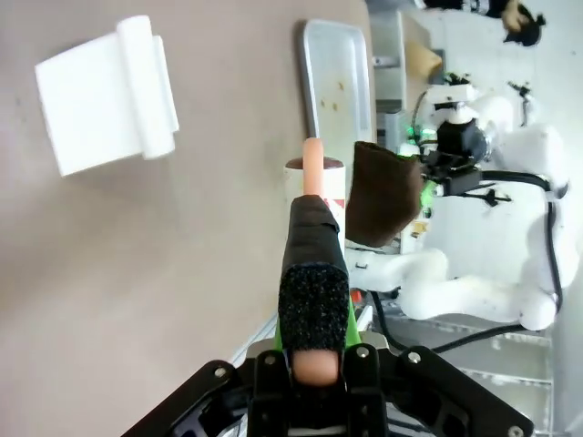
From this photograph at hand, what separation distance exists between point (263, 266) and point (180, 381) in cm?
23.0

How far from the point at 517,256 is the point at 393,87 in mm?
2643

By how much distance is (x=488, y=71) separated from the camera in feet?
9.205

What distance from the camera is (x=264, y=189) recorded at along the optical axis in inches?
19.94

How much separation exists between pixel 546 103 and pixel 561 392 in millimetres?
3021

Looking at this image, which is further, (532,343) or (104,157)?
(532,343)

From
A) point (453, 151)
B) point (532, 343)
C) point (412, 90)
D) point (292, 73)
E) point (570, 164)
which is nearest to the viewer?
point (453, 151)

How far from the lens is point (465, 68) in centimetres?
294.4

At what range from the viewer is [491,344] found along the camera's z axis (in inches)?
127.05

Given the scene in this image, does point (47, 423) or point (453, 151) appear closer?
point (47, 423)

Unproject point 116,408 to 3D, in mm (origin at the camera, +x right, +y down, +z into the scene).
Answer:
(-212, 201, 306)

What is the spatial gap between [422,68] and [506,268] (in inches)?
121.04

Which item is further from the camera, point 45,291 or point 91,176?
point 91,176

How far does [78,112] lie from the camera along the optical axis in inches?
8.28

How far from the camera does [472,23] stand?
8.604ft

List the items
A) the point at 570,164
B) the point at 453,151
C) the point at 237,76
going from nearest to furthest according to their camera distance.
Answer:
1. the point at 237,76
2. the point at 453,151
3. the point at 570,164

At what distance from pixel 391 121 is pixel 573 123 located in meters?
2.409

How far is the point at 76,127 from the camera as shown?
8.50 inches

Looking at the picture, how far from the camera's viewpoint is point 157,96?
0.209m

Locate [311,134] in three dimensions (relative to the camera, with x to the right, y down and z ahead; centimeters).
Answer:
(2.6, -19.1, 59.7)

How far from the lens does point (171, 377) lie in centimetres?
38.5

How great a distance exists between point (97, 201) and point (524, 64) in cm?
382.5

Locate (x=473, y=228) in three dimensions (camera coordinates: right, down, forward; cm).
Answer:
(218.7, -9.9, 372.1)
